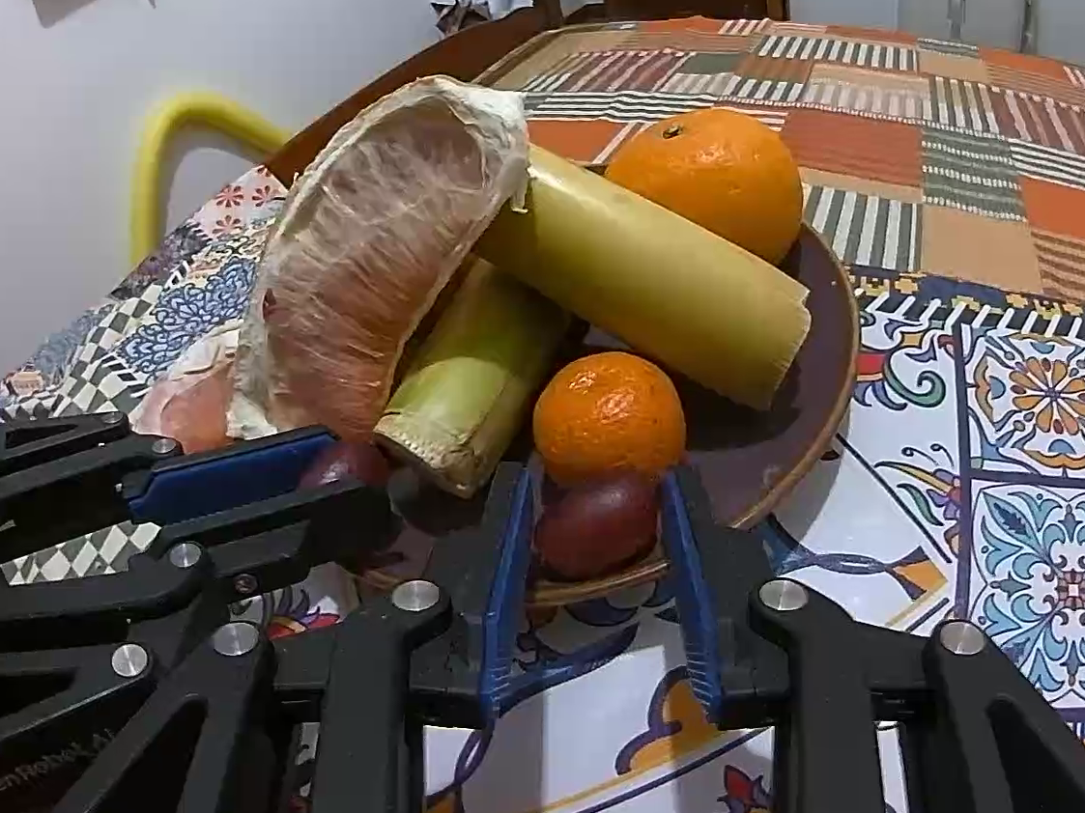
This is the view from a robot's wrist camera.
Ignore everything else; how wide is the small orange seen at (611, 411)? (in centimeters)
About 3.5 centimeters.
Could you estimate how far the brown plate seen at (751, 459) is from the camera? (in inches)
About 5.4 inches.
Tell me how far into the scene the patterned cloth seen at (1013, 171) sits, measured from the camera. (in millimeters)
About 555 millimeters.
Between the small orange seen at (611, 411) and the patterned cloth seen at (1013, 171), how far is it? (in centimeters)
About 68.4 centimeters.
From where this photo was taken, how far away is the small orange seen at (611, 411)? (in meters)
About 0.133 meters.
